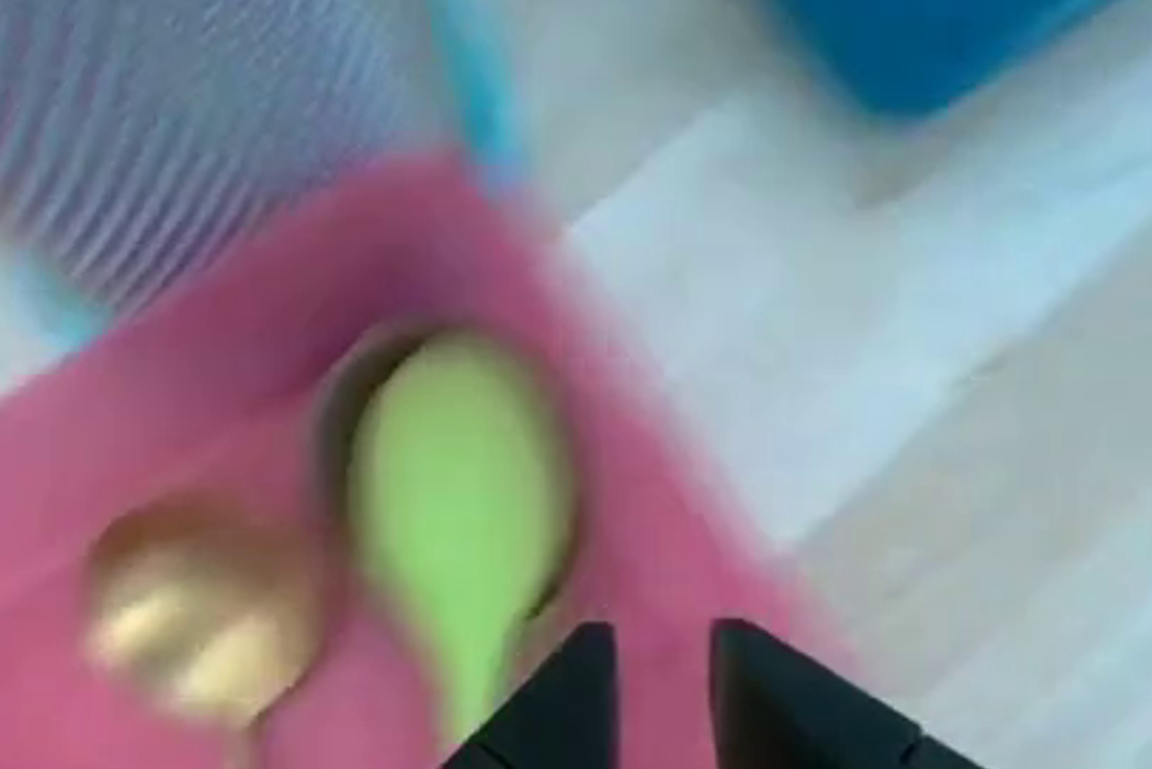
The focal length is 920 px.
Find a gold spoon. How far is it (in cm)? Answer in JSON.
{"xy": [205, 583], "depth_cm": 18.8}
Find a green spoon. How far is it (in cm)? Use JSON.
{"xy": [458, 469], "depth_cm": 18.2}
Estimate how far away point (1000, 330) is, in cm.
21.7
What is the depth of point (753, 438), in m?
0.214
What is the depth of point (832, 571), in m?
0.213
